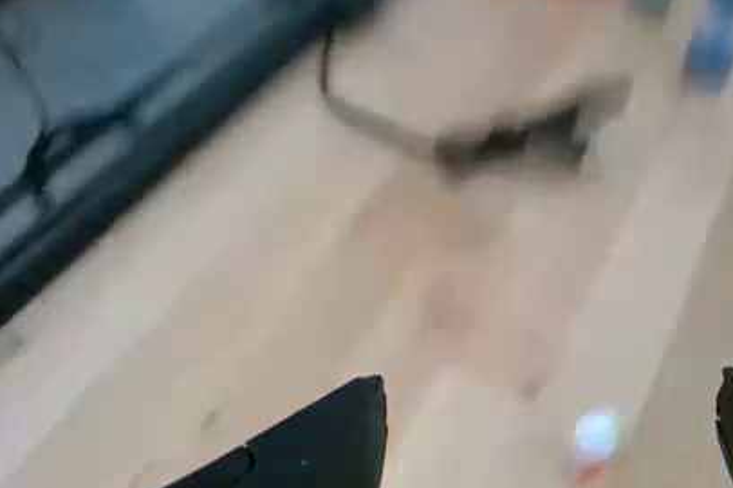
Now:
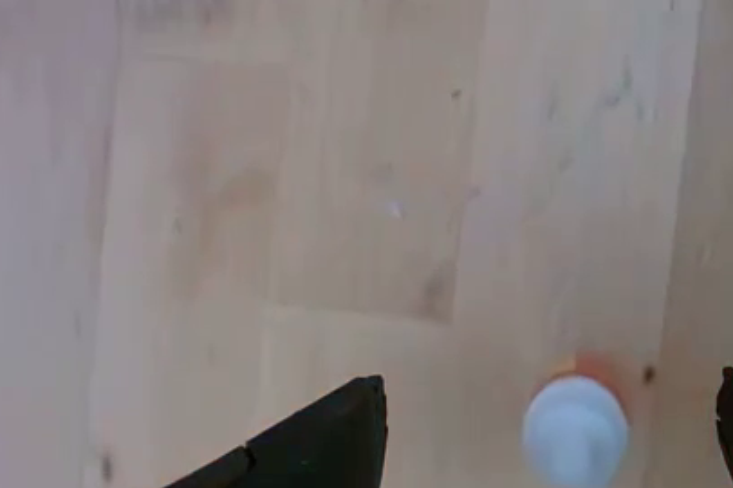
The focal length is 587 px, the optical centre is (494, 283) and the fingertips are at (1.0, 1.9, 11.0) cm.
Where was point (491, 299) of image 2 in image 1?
[558, 399]
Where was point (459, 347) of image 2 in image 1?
[535, 416]
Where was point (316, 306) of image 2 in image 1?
[470, 377]
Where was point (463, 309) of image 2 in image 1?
[542, 400]
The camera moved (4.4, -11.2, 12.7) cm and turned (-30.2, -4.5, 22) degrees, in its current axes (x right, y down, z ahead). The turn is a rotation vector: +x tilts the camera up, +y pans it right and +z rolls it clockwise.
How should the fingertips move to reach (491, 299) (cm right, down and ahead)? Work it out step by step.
In image 1: (558, 399)
Lens distortion: small
With the camera's turn undone = (558, 399) rotated by (30.2, 4.5, -22) degrees = (588, 43)
Parallax in y = 43 − 299 = -256 px
Pixels from centre = 43 − 283 = -240 px
Depth = (focal length × move down − pixels from centre × move ahead) / parallax = (587 × (-11.2) − (-240) × 12.7) / (-256) = (-6574.4 − (-3048)) / (-256) = -3526.4 / (-256) = 13.8 cm
Right of the camera = (x − centre x) × depth / focal length = (491 − 494) × 13.8 / 587 = -0.1 cm
Down from the camera = (y − centre y) × depth / focal length = (299 − 283) × 13.8 / 587 = 0.4 cm
Offset = (right, down, depth) − fingertips = (-0.1, 0.4, 13.8) − (1.0, 1.9, 11.0) = (-1.1, -1.5, 2.8) cm
Between the fingers? no
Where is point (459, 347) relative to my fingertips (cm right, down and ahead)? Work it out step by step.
In image 1: (535, 416)
Lens distortion: small
With the camera's turn undone = (535, 416) rotated by (30.2, 4.5, -22) degrees = (571, 70)
Parallax in y = 70 − 347 = -277 px
Pixels from centre = 70 − 283 = -213 px
Depth = (focal length × move down − pixels from centre × move ahead) / parallax = (587 × (-11.2) − (-213) × 12.7) / (-277) = (-6574.4 − (-2705.1)) / (-277) = -3869.3 / (-277) = 14.0 cm
Right of the camera = (x − centre x) × depth / focal length = (459 − 494) × 14.0 / 587 = -0.8 cm
Down from the camera = (y − centre y) × depth / focal length = (347 − 283) × 14.0 / 587 = 1.5 cm
Offset = (right, down, depth) − fingertips = (-0.8, 1.5, 14.0) − (1.0, 1.9, 11.0) = (-1.8, -0.4, 3.0) cm
Between the fingers? no
